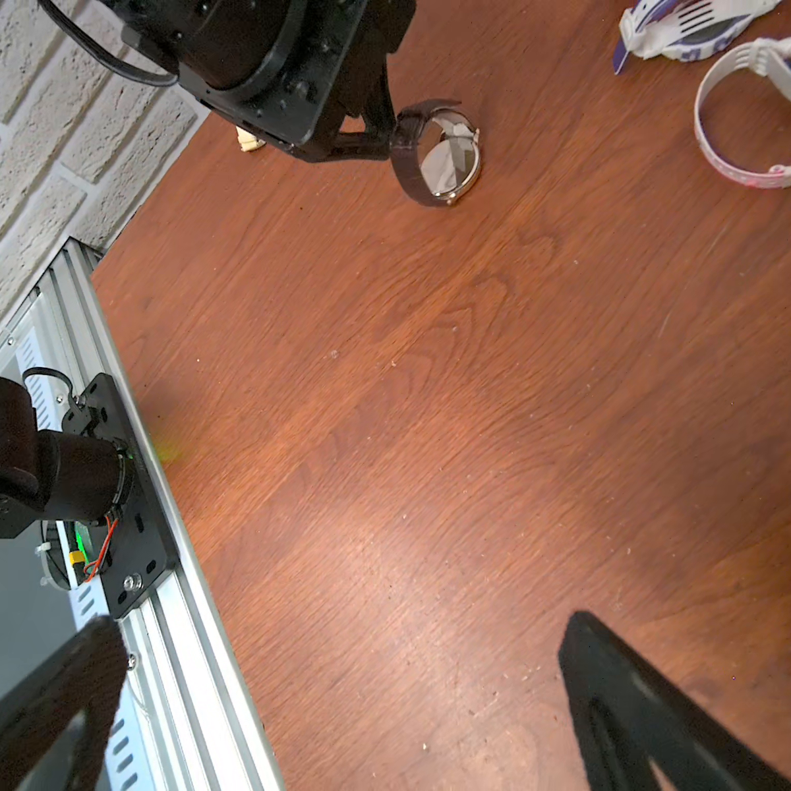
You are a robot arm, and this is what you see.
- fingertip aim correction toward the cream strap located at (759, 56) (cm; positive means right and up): [18.7, 12.5]
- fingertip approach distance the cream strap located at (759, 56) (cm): 18.5
